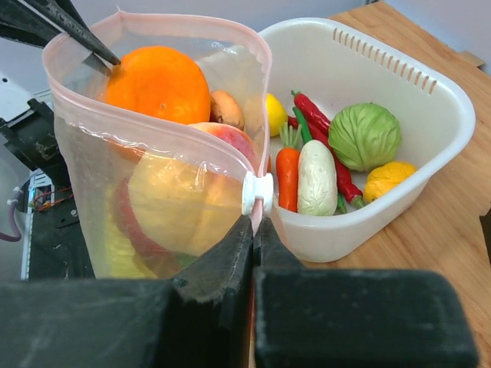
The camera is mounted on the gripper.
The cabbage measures 3.7 inches across.
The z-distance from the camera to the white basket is 20.6 inches.
